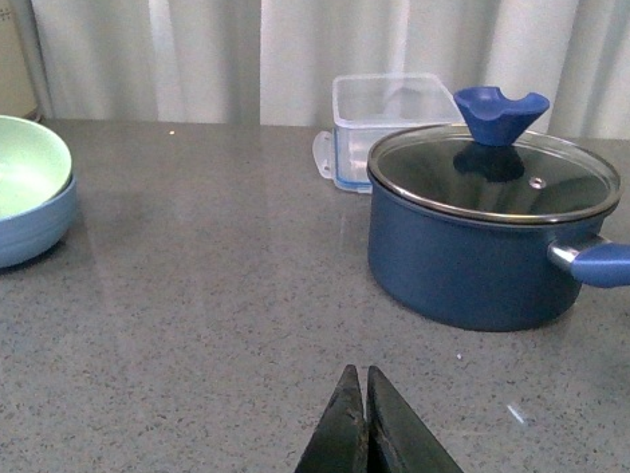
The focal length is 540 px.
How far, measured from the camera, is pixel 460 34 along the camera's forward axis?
697 millimetres

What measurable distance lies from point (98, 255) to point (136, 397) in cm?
17.7

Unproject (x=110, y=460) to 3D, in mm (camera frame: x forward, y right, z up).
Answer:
(265, -105, -115)

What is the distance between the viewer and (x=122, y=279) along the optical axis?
0.412 metres

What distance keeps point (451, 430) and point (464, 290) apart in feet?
0.313

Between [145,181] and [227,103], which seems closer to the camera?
[145,181]

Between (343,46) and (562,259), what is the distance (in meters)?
0.499

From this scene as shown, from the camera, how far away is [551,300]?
35.2 cm

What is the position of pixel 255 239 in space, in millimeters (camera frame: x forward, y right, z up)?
(471, -53, -3)

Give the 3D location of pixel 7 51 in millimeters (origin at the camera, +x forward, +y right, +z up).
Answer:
(691, -400, 241)

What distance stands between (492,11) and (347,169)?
1.053ft

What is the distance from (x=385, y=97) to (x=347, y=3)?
129mm

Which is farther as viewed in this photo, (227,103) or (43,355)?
(227,103)

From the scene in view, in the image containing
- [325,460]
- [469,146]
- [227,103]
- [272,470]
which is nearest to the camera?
[325,460]

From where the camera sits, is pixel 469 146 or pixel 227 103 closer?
pixel 469 146

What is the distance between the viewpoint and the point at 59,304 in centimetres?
38.2

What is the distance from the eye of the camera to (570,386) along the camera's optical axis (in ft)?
1.044

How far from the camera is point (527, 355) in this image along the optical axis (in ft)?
1.119

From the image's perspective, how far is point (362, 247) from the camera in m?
0.460

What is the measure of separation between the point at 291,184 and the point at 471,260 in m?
0.281

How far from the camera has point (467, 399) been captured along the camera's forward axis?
1.008 feet

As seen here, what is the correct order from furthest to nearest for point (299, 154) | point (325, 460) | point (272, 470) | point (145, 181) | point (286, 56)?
point (286, 56) > point (299, 154) > point (145, 181) > point (272, 470) > point (325, 460)

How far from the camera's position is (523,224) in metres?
0.314
